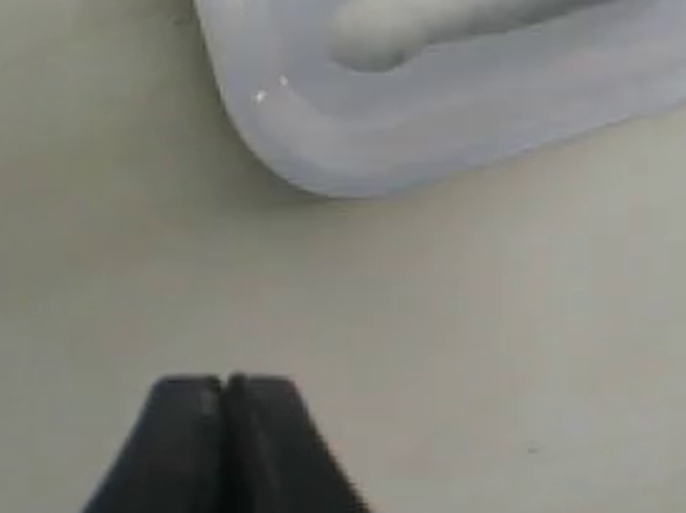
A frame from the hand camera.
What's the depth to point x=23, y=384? 26.7 cm
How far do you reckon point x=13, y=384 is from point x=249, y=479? 18.2 cm
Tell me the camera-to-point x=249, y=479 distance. 9.7 cm
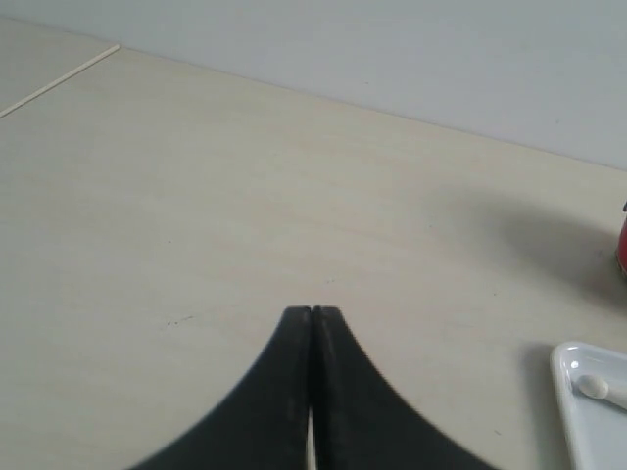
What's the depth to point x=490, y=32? 57.3 cm
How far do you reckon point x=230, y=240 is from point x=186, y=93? 27.7 cm
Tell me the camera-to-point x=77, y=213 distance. 38.7 cm
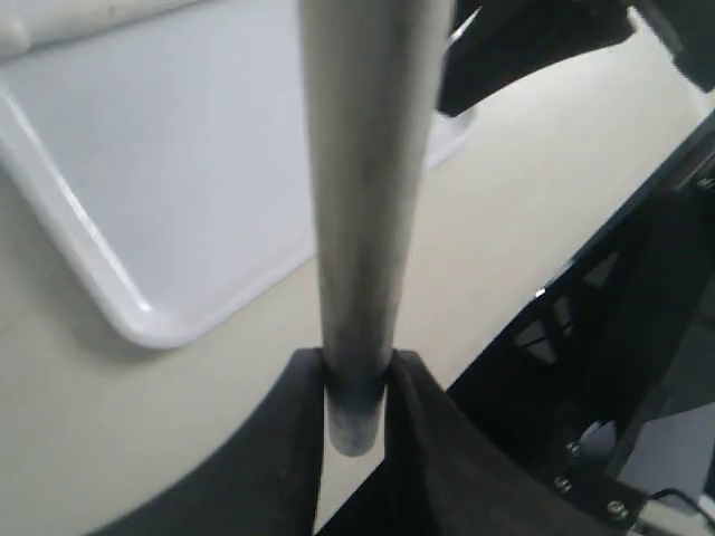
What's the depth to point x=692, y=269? 49.5 cm
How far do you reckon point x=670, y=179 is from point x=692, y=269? 8.6 cm
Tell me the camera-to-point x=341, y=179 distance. 6.3 cm
